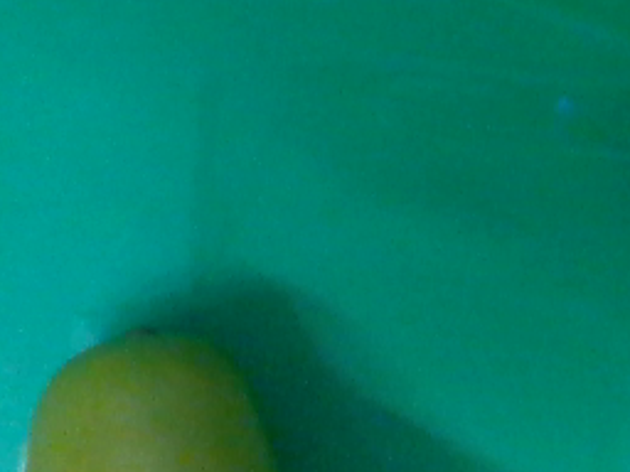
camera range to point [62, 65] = 22.6 cm
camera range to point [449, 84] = 22.3 cm
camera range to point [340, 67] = 22.3 cm
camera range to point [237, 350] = 22.8 cm
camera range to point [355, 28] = 22.3 cm
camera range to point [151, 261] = 22.7 cm
